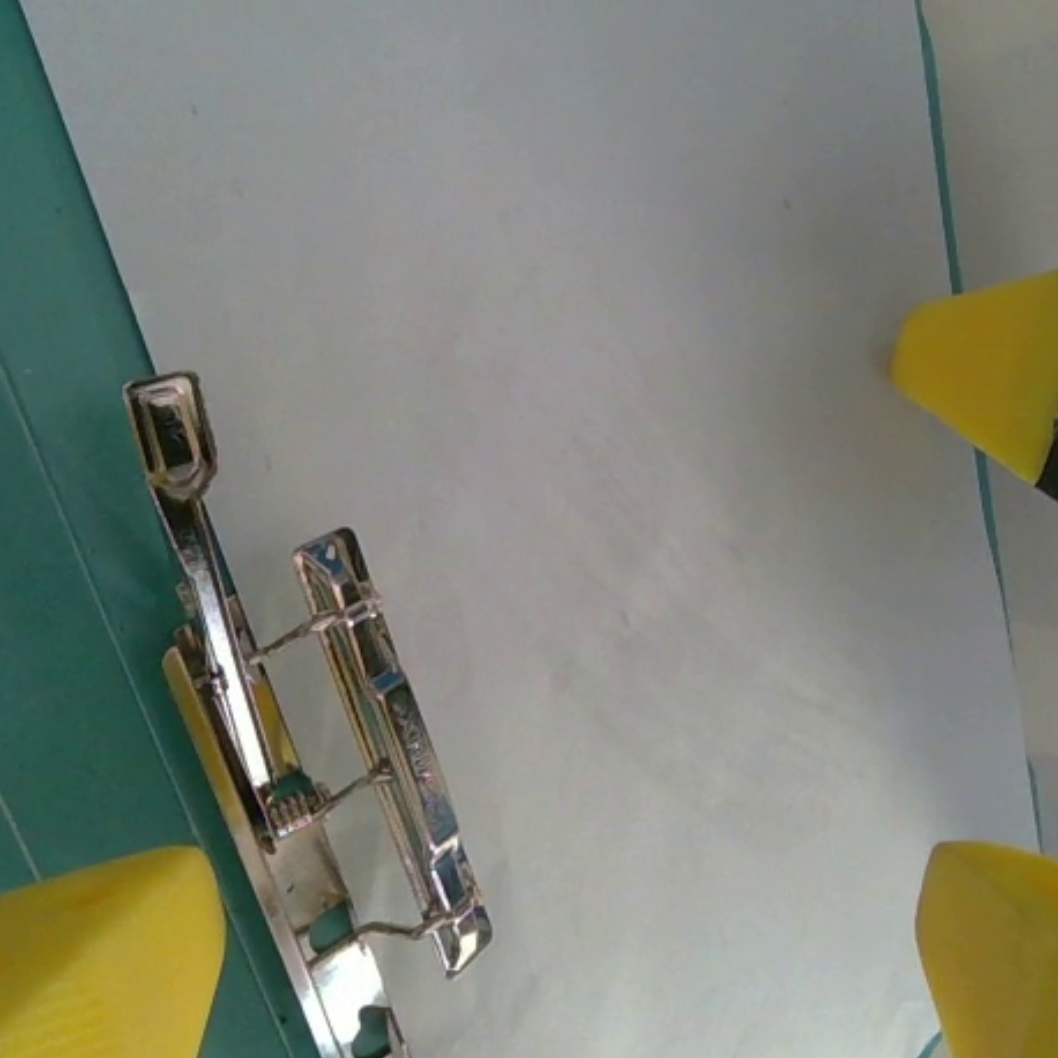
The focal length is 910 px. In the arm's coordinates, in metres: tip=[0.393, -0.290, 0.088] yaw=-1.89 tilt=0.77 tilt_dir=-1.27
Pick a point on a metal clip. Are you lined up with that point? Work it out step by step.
Metal clip: pixel (377, 698)
Going straight down, the gripper lands at: (375, 795)
Gap right in the image: about -0.001 m
Gap up in the image: about 0.015 m
Image right, in the arm's axes = (cos(yaw), sin(yaw)) = (cos(-1.89), sin(-1.89)) = (-0.314, -0.949)
Image up, in the arm's axes = (-sin(yaw), cos(yaw)) = (0.949, -0.314)
Move = gap right * image right + gap up * image up = -0.001 * (-0.314, -0.949) + 0.015 * (0.949, -0.314) = (0.015, -0.004) m
New position = tip + move = (0.393, -0.290) + (0.015, -0.004) = (0.408, -0.294) m
Distance to move = sqrt(0.015^2 + (-0.004)^2) = 0.016 m
Lined up (within 0.02 m)? 0.016 < 0.02, so yes
